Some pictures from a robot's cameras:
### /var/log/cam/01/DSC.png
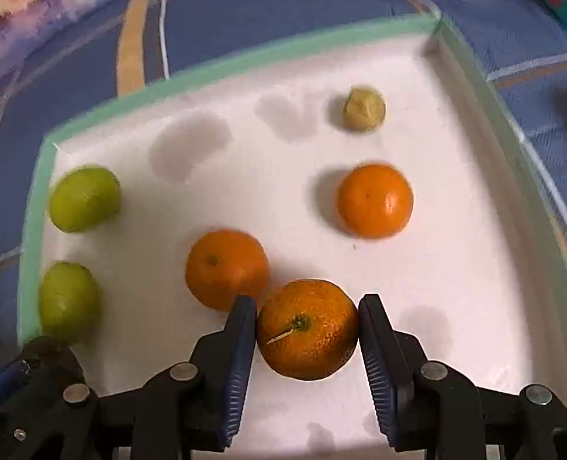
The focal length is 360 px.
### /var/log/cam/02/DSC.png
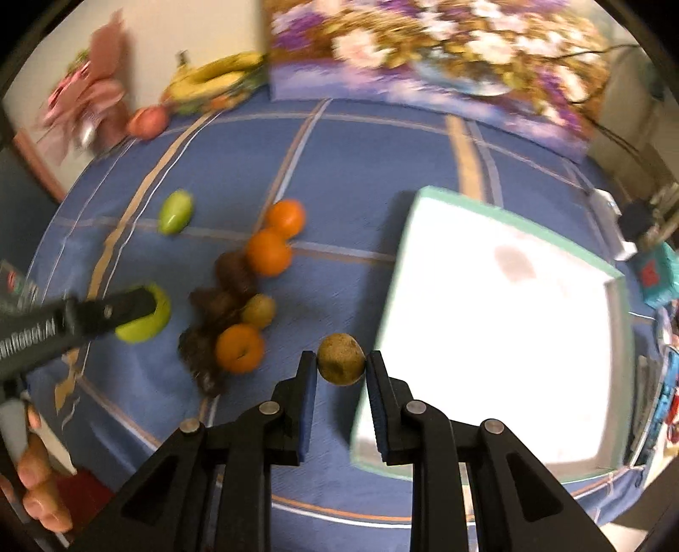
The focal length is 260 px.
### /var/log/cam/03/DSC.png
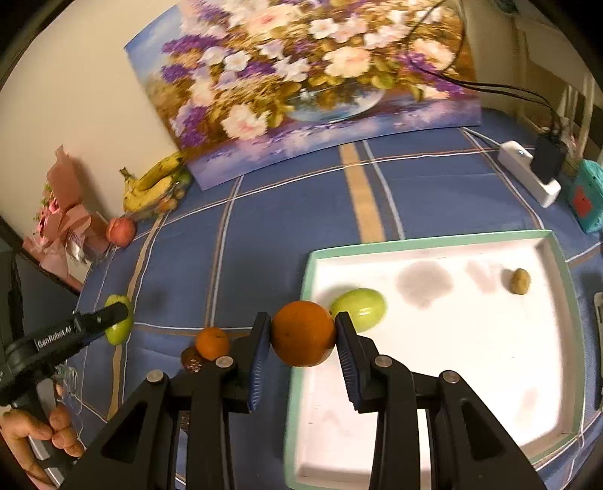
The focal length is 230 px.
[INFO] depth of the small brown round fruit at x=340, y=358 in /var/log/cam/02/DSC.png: 0.111 meters
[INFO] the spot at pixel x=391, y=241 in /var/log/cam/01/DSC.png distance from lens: 0.166 meters
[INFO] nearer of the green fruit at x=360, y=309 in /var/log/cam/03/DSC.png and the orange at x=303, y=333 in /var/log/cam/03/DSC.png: The orange
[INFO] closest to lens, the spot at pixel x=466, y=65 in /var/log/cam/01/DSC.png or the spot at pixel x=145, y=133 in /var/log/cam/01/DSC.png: The spot at pixel x=466, y=65 in /var/log/cam/01/DSC.png
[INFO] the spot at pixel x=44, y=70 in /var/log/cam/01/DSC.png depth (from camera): 0.310 meters
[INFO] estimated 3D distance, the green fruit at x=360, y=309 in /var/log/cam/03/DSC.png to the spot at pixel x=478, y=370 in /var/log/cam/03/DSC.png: 0.128 meters
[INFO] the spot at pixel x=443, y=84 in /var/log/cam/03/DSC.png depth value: 0.248 meters
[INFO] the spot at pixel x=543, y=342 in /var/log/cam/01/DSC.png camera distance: 0.131 meters
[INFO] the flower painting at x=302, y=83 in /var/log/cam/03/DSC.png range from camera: 0.287 meters
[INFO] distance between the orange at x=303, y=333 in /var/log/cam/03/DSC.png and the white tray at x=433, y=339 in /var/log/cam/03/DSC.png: 0.142 meters
